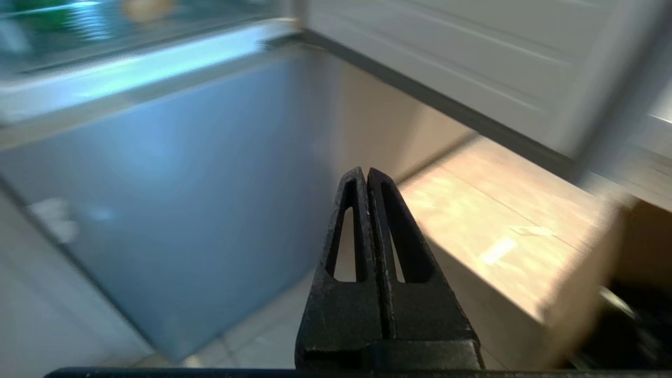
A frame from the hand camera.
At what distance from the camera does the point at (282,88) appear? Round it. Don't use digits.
sixty-eight centimetres
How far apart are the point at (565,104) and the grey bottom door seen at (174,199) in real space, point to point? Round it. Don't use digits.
sixty-four centimetres
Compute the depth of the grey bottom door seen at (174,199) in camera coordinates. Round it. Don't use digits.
sixty-six centimetres
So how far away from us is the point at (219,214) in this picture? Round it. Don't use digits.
seventy-five centimetres
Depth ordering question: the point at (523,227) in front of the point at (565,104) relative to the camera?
no
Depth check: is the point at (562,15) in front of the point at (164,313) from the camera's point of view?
yes
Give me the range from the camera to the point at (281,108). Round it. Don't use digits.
seventy-one centimetres
